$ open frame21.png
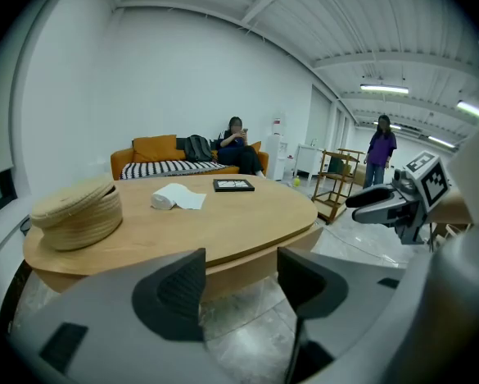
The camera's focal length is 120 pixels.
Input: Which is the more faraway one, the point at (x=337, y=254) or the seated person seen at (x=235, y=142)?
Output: the seated person seen at (x=235, y=142)
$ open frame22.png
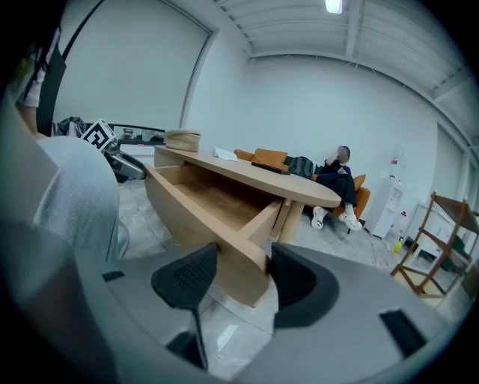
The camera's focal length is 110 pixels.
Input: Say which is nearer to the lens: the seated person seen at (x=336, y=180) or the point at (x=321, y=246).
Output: the point at (x=321, y=246)
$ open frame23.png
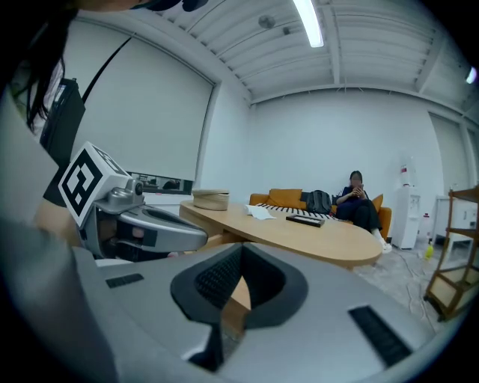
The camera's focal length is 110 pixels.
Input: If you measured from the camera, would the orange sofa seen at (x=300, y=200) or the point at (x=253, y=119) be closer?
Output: the orange sofa seen at (x=300, y=200)
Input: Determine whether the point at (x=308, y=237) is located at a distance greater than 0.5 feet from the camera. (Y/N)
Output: Y
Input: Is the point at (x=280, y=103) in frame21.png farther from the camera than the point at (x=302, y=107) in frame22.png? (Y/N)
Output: Y
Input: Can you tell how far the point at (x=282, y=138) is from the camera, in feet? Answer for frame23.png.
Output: 7 feet
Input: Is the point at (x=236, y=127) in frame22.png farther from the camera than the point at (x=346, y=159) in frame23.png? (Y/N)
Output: Y
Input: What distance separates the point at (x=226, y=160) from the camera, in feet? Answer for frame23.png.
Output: 6 feet
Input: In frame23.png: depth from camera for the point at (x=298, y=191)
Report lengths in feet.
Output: 5 feet
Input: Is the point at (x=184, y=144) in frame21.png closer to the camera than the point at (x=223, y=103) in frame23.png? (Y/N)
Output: Y
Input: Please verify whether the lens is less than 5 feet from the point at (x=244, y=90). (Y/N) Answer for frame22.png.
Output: N
